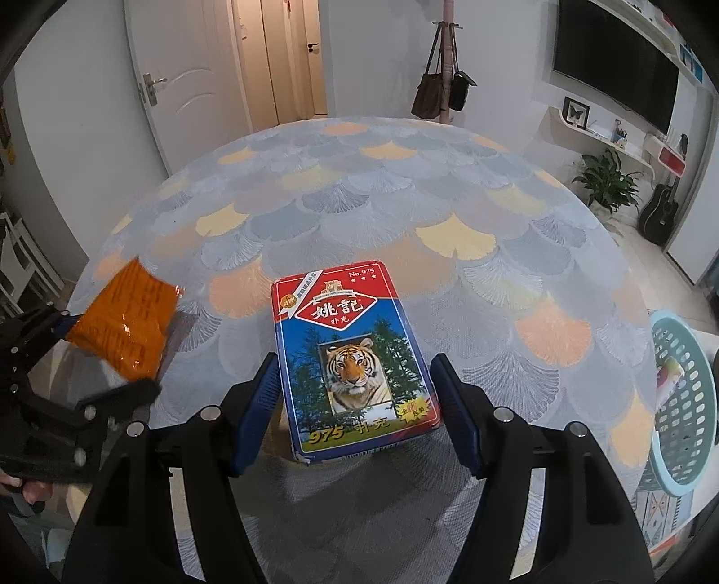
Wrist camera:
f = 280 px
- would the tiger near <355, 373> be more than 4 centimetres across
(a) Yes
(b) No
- (b) No
